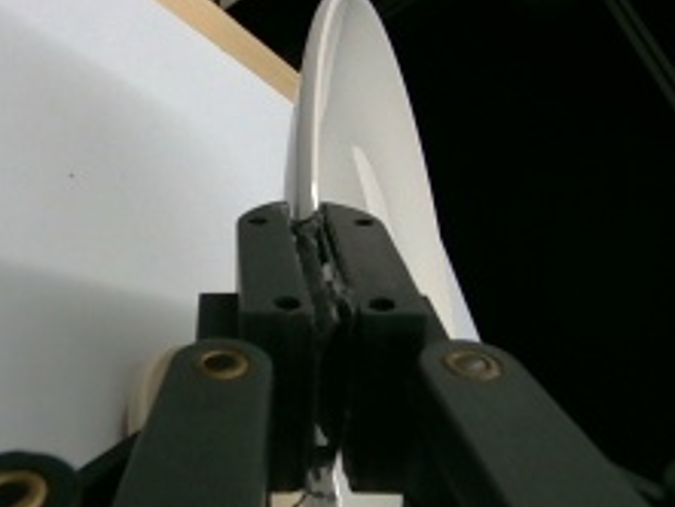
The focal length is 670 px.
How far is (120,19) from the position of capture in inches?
13.60

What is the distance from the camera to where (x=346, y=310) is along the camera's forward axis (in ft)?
0.288

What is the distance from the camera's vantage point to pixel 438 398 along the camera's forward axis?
0.069m

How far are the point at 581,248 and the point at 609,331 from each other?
146 mm

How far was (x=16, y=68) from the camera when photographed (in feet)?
0.838

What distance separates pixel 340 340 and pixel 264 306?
0.012 metres

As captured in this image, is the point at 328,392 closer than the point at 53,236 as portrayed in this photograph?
Yes

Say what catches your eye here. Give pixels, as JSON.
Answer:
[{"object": "plate", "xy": [358, 105]}]

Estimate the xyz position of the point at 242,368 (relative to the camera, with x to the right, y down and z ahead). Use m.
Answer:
(-0.010, 0.012, 0.072)

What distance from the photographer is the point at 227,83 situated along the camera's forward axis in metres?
0.440

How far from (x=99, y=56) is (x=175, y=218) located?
9.0 centimetres

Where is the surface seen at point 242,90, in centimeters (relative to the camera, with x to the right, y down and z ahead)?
(-6.8, -11.6, 46.1)

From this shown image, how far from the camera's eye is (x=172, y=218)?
1.045 feet

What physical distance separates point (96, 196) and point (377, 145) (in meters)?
0.121

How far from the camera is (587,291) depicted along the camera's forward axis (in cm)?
122.3

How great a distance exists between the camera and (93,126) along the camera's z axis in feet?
0.945

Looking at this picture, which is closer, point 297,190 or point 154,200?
point 297,190

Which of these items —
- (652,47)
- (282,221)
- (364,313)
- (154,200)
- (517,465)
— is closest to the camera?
(517,465)
